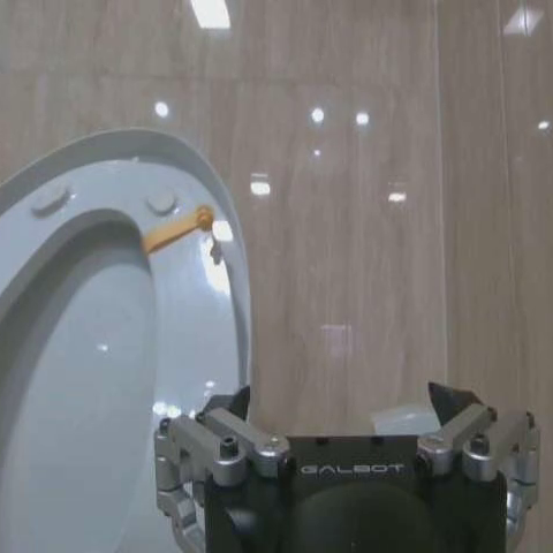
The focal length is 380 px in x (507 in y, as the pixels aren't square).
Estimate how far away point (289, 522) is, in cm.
10.9
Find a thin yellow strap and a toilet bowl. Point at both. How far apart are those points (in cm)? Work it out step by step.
Thin yellow strap: pixel (176, 229), depth ≈ 40.8 cm
Toilet bowl: pixel (91, 336), depth ≈ 41.6 cm
Difference across the image ≈ 13.4 cm
Depth difference = 41.6 - 40.8 = 0.8 cm
Total distance = √(difference across the image² + depth difference²) = √(13.4² + 0.8²) = 13.4 cm
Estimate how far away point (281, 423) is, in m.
0.66
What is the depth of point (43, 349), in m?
0.41
